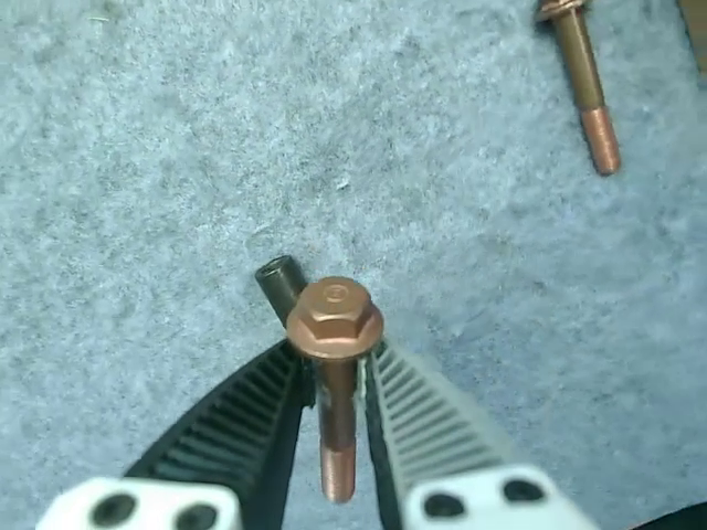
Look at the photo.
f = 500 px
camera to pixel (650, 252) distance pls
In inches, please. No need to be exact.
8 inches
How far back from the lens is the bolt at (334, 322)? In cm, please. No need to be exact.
10 centimetres
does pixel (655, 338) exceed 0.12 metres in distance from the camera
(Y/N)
Y
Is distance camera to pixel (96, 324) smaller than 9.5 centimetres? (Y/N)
N
